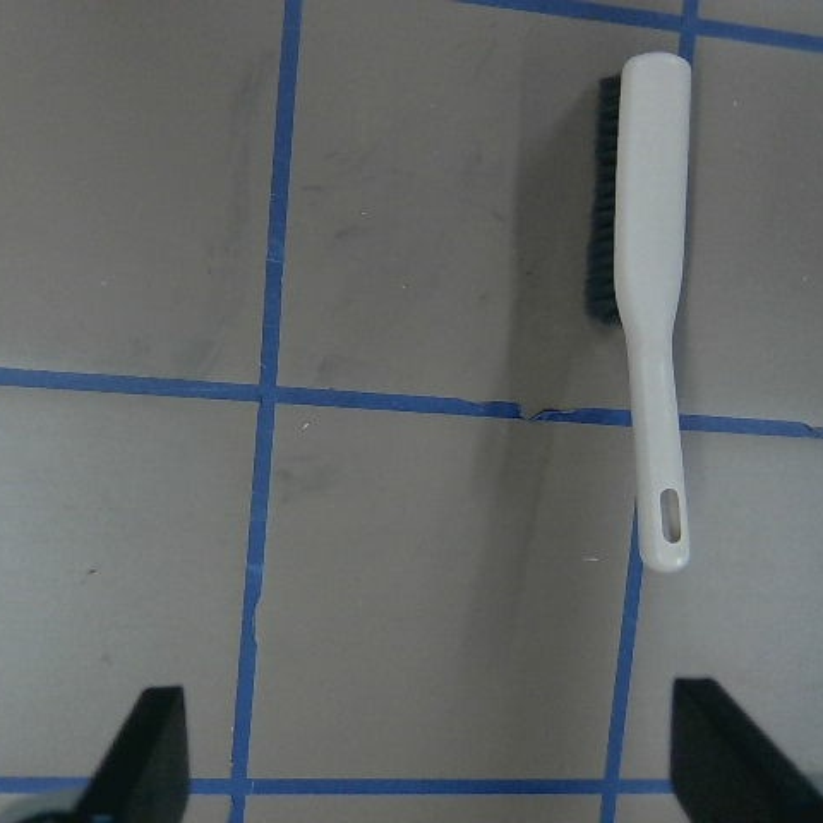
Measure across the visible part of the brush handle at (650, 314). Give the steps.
True size ~ 27.0 cm
Endpoints: (650, 566), (652, 53)
Size in pixels = sqrt((652 - 650)**2 + (566 - 53)**2) = 513 px
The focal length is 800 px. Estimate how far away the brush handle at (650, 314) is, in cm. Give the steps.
Depth = focal length * true size / size in pixels = 800 * 27.0 / 513 = 42.1 cm
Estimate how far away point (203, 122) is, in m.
0.44
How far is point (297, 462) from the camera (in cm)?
46.7
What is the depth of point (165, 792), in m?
0.13
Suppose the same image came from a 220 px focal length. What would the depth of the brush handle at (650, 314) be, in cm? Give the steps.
Depth = focal length * true size / size in pixels = 220 * 27.0 / 513 = 11.6 cm
